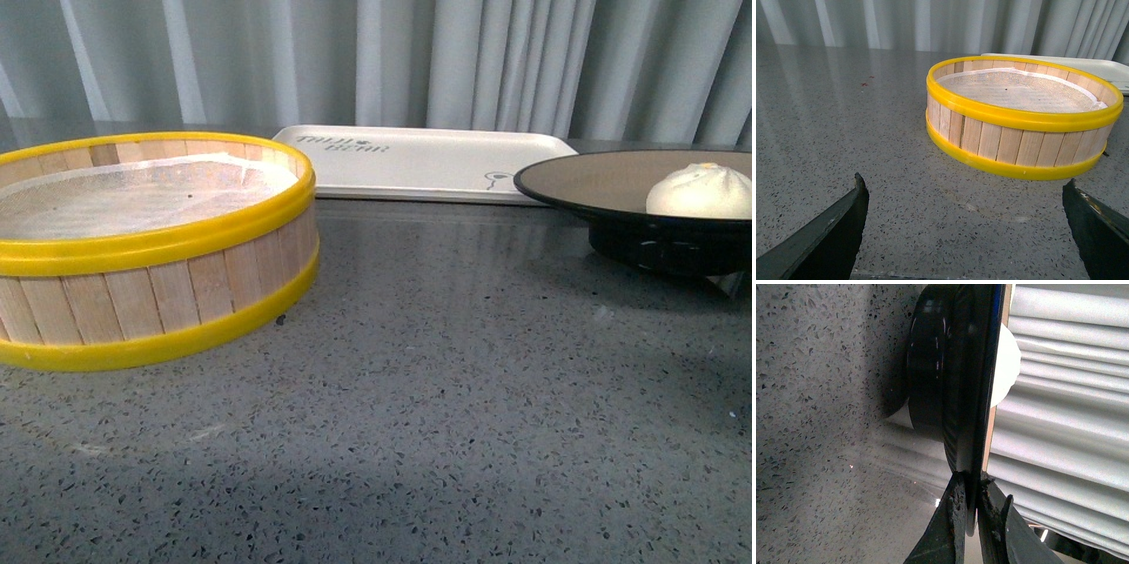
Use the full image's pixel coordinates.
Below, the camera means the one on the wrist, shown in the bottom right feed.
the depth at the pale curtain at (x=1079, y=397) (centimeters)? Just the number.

53.5

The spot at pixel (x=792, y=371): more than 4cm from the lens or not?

yes

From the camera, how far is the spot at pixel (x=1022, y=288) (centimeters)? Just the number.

54.1

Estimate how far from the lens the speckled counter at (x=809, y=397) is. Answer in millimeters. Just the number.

108

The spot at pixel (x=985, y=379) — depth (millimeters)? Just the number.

76

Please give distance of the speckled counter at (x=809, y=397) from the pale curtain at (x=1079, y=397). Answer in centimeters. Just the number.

56.0

